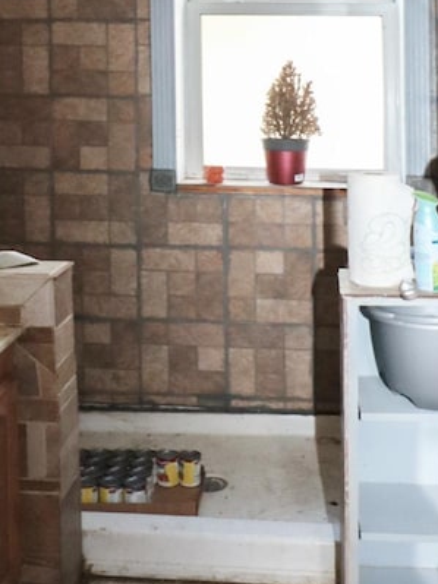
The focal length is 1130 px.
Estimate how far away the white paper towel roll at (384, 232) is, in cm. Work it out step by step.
Edge pixels: (380, 174), (380, 290)
Actual size ≈ 28.2 cm
Size in pixels = 290 - 174 = 116 px
Distance from the camera = focal length · actual size / size in pixels = 1130 · 28.2 / 116 = 274.7 cm
